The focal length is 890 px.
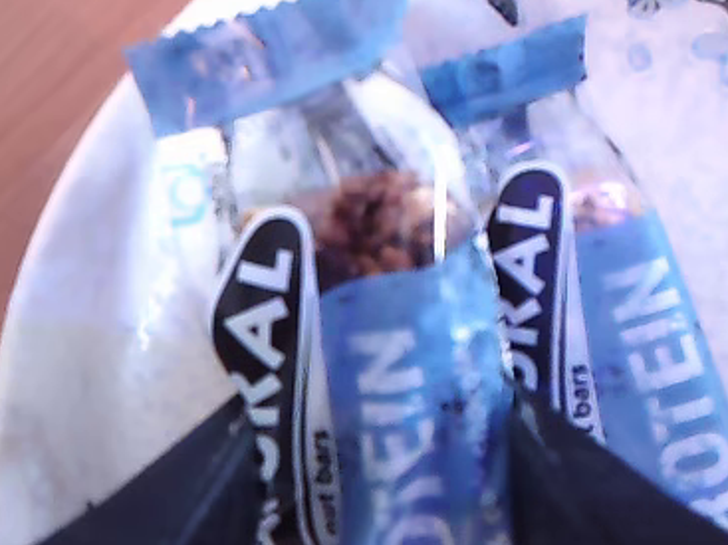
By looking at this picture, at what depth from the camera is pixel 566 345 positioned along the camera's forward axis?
14.2 cm

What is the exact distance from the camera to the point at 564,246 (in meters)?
0.14

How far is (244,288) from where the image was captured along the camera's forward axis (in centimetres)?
11.5

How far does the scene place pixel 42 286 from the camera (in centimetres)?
13.4

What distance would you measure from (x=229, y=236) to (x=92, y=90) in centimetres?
7.2

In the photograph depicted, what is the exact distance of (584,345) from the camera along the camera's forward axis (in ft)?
0.47

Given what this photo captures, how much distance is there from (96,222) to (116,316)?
0.054ft

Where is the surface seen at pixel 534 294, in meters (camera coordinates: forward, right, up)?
(0.142, 0.027, -0.003)

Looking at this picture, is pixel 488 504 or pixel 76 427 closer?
pixel 488 504

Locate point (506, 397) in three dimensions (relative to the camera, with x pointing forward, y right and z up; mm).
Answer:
(119, 19, -16)

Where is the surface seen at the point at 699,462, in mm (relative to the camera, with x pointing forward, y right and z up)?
(142, 52, -29)

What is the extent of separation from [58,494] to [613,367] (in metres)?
0.09

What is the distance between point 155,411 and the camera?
0.504 ft

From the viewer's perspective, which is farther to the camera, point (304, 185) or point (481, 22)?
point (481, 22)

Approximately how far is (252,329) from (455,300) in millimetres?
26

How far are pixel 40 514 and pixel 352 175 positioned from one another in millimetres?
71

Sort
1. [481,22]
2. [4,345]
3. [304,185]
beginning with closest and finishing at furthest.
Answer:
[304,185] → [4,345] → [481,22]

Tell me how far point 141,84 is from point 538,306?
0.07 metres

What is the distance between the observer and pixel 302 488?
0.12 meters

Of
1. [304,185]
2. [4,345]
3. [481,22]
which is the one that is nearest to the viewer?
[304,185]

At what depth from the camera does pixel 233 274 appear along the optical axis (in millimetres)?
115

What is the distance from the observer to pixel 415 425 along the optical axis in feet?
0.37
